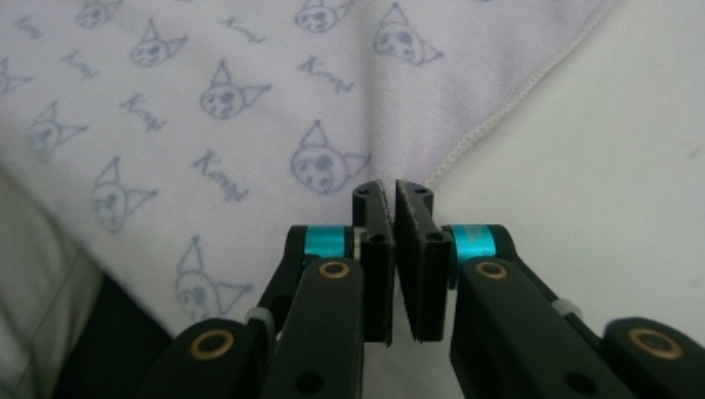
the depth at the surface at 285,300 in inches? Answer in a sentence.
Seen from the camera, the surface at 285,300 lies at a depth of 2.9 in.
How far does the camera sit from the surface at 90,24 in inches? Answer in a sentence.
The surface at 90,24 appears at a camera distance of 8.2 in.
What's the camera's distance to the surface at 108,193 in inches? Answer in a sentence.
The depth of the surface at 108,193 is 6.4 in.
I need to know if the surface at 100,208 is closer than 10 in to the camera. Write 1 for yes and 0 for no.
1
